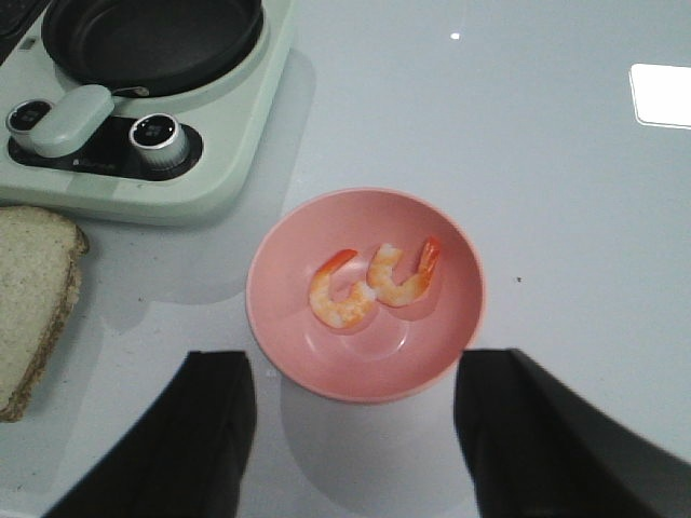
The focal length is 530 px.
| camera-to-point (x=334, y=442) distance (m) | 0.311 |
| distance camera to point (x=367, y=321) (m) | 0.339 |
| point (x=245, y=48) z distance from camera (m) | 0.398 |
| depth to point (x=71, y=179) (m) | 0.347 |
